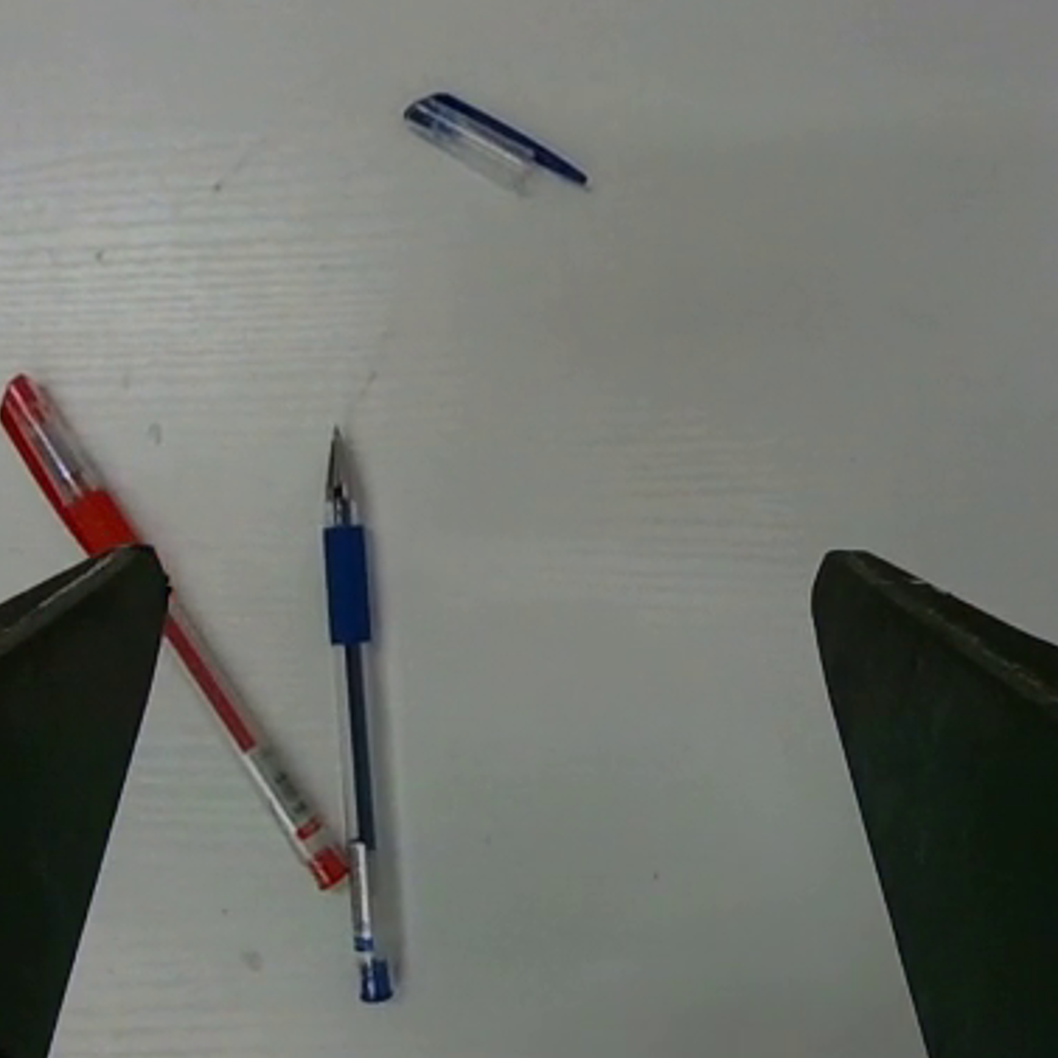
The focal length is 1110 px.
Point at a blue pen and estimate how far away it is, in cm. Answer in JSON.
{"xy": [343, 537], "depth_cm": 27.3}
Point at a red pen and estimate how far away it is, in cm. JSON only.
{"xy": [51, 450], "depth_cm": 28.0}
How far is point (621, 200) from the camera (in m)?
0.291
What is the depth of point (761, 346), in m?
0.285
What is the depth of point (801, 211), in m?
0.290
